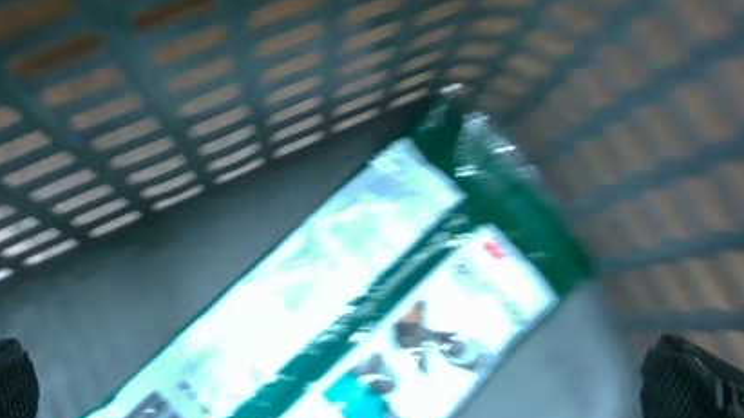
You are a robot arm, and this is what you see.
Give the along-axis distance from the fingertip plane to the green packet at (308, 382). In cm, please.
16.4 cm.
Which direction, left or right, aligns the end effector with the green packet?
Left.
